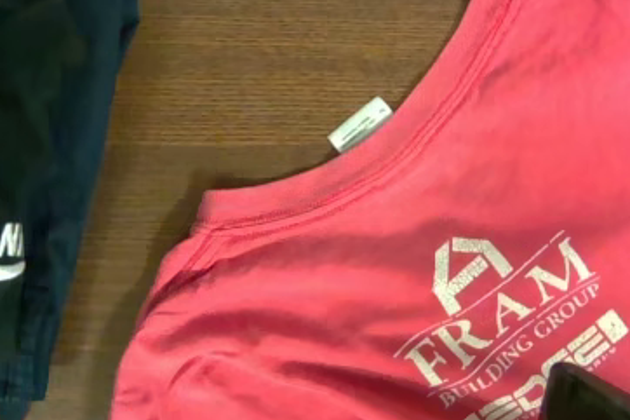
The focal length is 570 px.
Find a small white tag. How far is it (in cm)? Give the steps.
Location: (369, 117)
Edge pixels: (335, 145), (385, 105)
Size in the image = sqrt((385 - 335)**2 + (145 - 105)**2) = 64 px
True size ~ 3.3 cm
Distance = focal length * true size / size in the image = 570 * 3.3 / 64 = 29.4 cm
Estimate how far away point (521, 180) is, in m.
0.282
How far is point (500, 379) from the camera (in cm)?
27.9
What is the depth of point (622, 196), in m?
0.282
